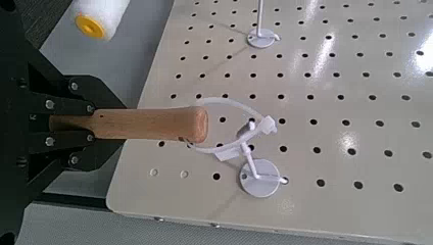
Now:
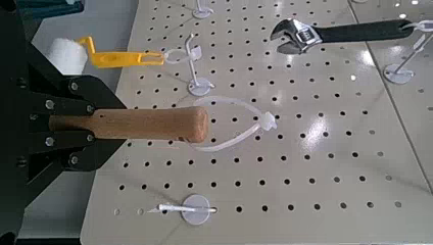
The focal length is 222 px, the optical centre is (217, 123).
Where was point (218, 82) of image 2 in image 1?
[284, 34]
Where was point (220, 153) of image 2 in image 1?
[290, 112]
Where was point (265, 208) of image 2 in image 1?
[358, 185]
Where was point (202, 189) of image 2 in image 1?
[267, 154]
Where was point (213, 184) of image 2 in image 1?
[283, 148]
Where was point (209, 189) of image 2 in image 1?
[278, 154]
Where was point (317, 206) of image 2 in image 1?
out of view
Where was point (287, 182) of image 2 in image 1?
[389, 154]
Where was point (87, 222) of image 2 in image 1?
[116, 180]
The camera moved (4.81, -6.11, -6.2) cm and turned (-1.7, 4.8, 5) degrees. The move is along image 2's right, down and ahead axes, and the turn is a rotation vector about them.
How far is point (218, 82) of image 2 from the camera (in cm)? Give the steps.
Same point in image 1: (284, 34)
Lens distortion: small
With the camera's turn undone = (284, 34) rotated by (1.7, -4.8, -5) degrees = (257, 23)
Parallax in y = 23 - 82 = -59 px
Pixels from centre = 23 - 123 = -100 px
Depth = (focal length * move down - pixels from centre * move ahead) / parallax = (222 * (-6.11) - (-100) * (-6.2)) / (-59) = (-1356.42 - 620) / (-59) = -1976.42 / (-59) = 33.5 cm
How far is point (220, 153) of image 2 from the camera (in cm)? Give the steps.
Same point in image 1: (290, 112)
Lens distortion: small
With the camera's turn undone = (290, 112) rotated by (1.7, -4.8, -5) degrees = (269, 100)
Parallax in y = 100 - 153 = -53 px
Pixels from centre = 100 - 123 = -23 px
Depth = (focal length * move down - pixels from centre * move ahead) / parallax = (222 * (-6.11) - (-23) * (-6.2)) / (-53) = (-1356.42 - 142.6) / (-53) = -1499.02 / (-53) = 28.3 cm
